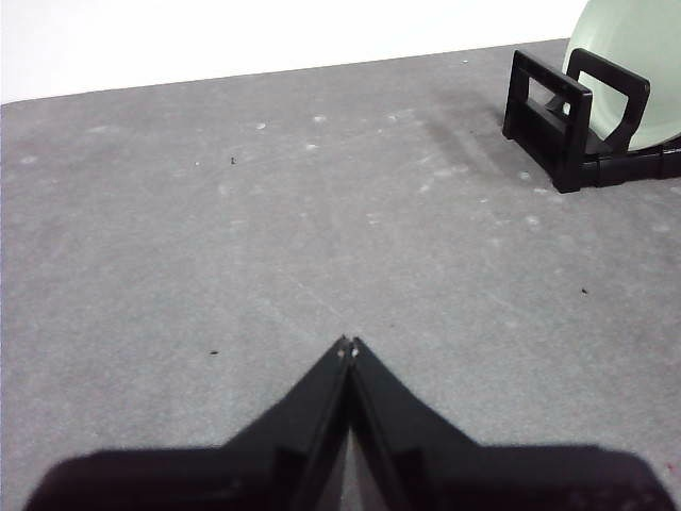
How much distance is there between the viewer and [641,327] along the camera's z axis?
0.852 feet

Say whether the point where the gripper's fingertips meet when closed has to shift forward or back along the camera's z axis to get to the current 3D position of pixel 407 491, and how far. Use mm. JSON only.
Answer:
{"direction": "back", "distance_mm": 67}

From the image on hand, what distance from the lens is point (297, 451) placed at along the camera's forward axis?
6.9 centimetres

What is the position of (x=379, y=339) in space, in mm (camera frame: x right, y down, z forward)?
(17, 46, 267)

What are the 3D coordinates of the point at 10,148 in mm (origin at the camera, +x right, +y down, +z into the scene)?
(-359, -114, 513)

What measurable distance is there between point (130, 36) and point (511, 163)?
51.5cm

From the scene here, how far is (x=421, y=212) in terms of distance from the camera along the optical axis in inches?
14.48

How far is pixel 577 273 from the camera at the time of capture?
0.981 feet

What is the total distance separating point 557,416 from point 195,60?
63.2 cm

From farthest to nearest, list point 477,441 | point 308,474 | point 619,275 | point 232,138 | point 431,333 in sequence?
point 232,138, point 619,275, point 431,333, point 477,441, point 308,474

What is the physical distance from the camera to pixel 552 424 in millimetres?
218

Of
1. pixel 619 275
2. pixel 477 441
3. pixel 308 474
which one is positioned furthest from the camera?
pixel 619 275

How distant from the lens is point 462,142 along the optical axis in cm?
46.3

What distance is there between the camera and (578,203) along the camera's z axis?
36.4 centimetres

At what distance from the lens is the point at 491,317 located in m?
0.274

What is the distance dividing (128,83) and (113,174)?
0.909ft

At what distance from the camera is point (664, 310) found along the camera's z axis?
0.881ft

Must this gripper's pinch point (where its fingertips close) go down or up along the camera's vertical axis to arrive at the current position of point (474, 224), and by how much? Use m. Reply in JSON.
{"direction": "up", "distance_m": 0.050}

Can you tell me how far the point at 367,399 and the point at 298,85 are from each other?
588 mm

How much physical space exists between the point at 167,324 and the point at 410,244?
0.165 meters

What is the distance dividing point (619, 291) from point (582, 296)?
22 mm

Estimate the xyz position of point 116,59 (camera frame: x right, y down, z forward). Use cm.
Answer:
(-30.7, -26.1, 64.2)

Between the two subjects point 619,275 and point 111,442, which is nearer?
point 111,442

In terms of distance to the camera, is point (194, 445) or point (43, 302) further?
point (43, 302)

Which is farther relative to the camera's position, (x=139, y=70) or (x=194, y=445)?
(x=139, y=70)

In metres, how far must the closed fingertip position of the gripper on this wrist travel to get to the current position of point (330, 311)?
0.155

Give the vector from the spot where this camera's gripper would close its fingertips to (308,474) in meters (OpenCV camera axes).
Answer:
(-0.006, 0.007, -0.058)
